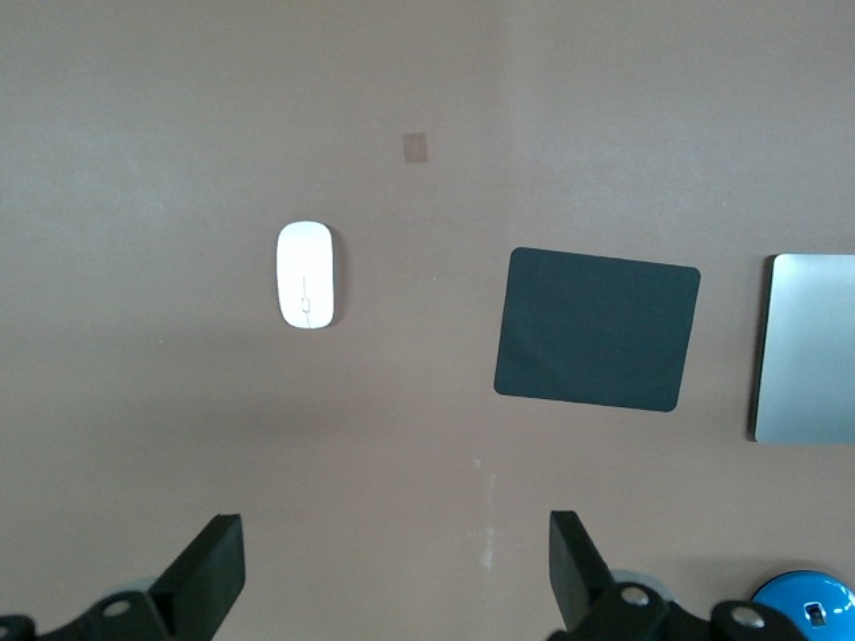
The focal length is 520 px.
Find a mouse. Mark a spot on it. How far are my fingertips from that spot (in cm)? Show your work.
Where the fingertips would meet: at (399, 521), depth ≈ 16.4 cm
Mouse: at (303, 247), depth ≈ 53.9 cm
Forward = object depth − fingertip depth = 53.9 − 16.4 = 37.5 cm
Right of the fingertips ≈ -12.3 cm
Down from the fingertips ≈ -14.4 cm
Straight-line distance = √(forward² + right² + down²) = √(37.5² + (-12.3)² + (-14.4)²) = 42.0 cm
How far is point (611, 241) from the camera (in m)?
0.55
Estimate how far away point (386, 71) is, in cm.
51.8
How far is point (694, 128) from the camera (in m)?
0.53
